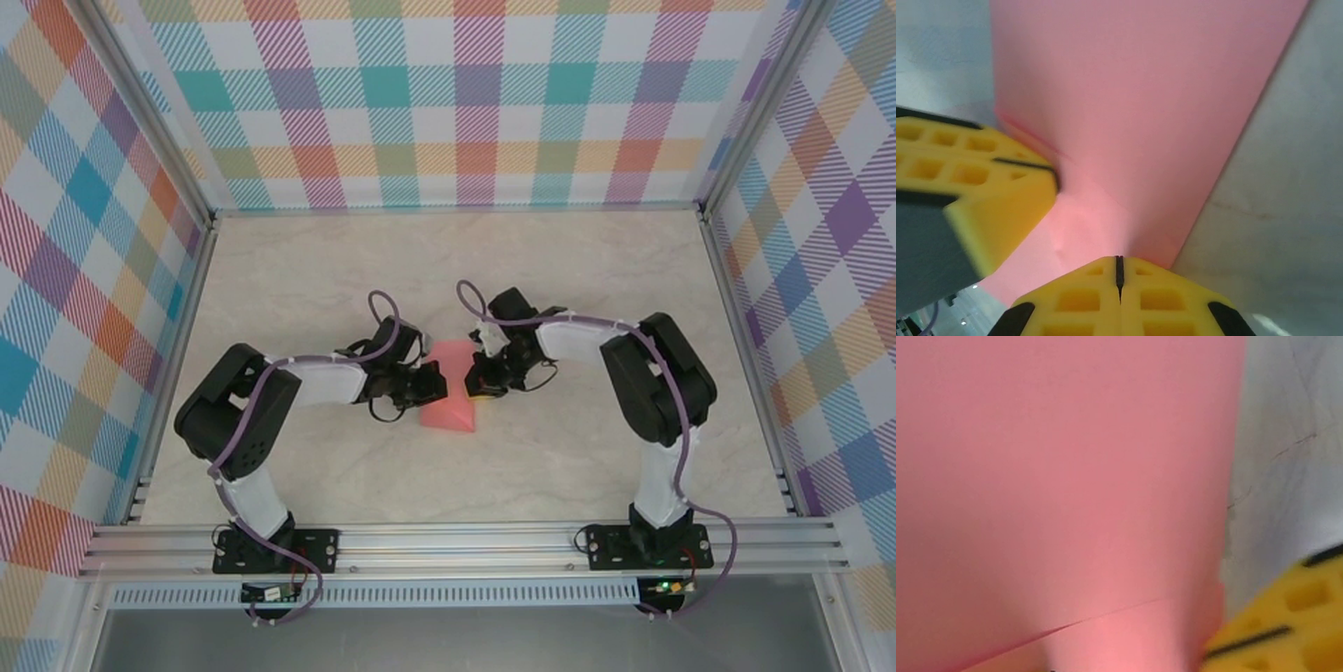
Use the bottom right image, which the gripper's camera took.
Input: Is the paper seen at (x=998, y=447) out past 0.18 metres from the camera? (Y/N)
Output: N
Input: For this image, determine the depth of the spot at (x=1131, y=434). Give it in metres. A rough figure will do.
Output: about 0.10 metres
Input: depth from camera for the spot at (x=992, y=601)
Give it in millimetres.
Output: about 80 millimetres
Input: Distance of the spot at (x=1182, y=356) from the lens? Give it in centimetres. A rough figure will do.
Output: about 10 centimetres
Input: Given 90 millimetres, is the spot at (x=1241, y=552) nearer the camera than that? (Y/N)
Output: N
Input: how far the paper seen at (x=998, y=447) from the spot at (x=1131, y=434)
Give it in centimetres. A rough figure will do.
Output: about 3 centimetres
